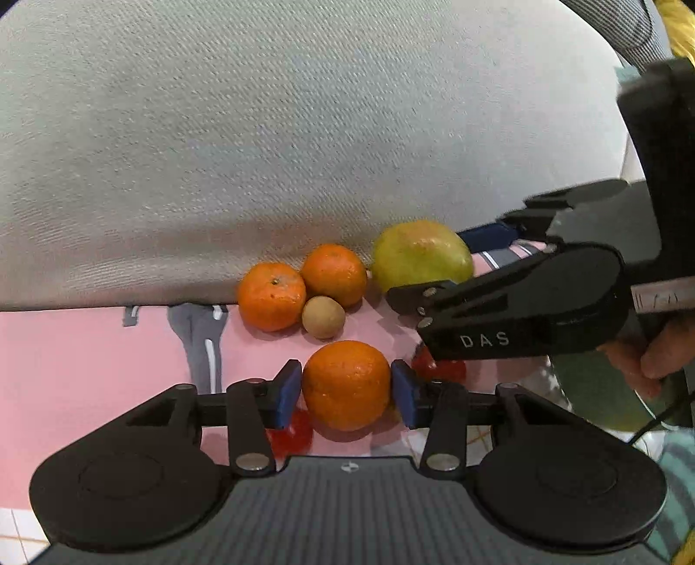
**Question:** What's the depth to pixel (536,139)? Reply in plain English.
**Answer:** Looking through the camera, pixel (536,139) is about 9.0 in away.

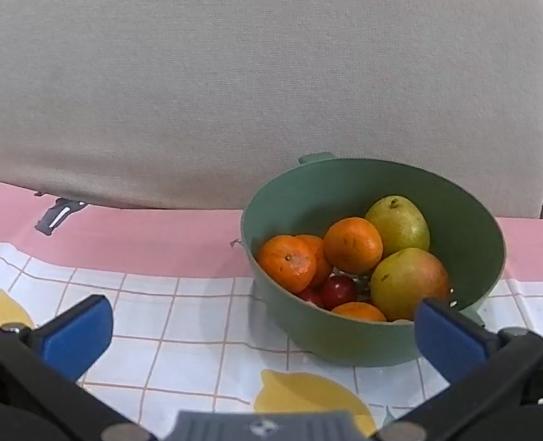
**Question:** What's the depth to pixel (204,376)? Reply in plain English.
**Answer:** Looking through the camera, pixel (204,376) is about 12.6 in away.

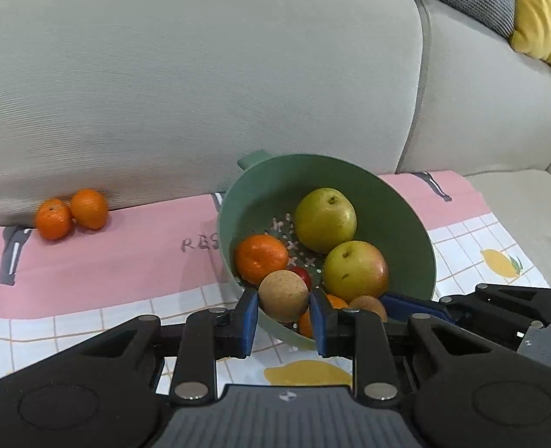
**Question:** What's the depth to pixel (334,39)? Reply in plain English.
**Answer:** Looking through the camera, pixel (334,39) is about 12.7 in away.

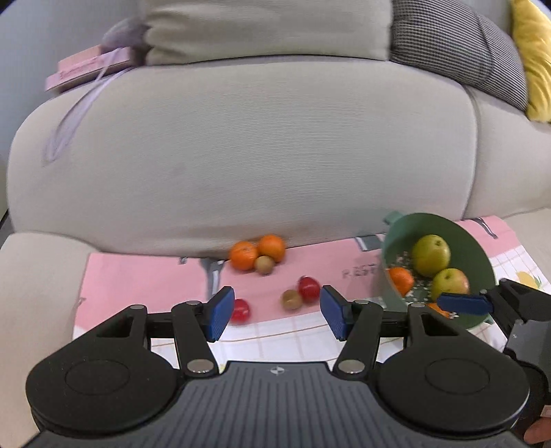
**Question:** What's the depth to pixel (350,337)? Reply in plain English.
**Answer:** Looking through the camera, pixel (350,337) is about 3.0 in away.

